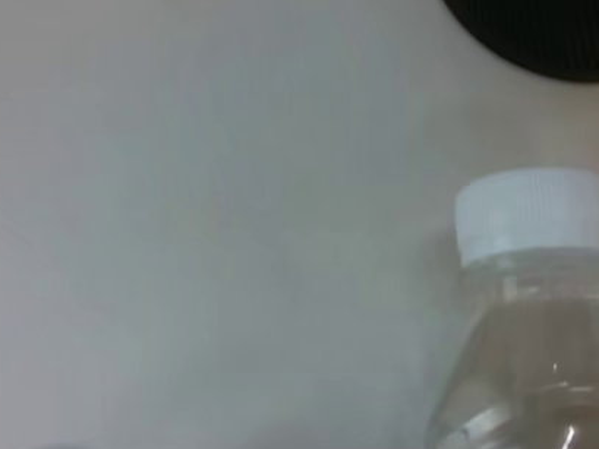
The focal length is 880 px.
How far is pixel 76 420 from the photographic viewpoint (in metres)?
0.195

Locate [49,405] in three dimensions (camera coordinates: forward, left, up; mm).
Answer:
(195, 54, -40)

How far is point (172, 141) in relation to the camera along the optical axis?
0.702 ft

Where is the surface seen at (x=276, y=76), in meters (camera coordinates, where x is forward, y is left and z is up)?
(0.221, 0.006, 0.037)

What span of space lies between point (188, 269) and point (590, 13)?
0.361ft

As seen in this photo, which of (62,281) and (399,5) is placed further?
(399,5)

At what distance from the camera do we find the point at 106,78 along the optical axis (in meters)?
0.217

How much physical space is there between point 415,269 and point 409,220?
12 millimetres

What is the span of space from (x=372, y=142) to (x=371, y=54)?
2.3cm

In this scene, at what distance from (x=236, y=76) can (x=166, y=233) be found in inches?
1.70

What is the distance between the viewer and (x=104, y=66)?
217mm

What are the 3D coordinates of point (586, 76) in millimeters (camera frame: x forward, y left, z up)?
(227, -74, 38)

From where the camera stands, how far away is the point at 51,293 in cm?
20.1

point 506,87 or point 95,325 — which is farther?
point 506,87

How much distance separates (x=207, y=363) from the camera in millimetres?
201

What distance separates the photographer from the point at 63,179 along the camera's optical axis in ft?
0.685

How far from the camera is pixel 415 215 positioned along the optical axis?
0.215 metres

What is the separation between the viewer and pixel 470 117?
224 mm

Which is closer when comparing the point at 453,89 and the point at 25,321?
the point at 25,321

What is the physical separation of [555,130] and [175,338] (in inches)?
4.28

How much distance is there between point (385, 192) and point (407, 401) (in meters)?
0.051
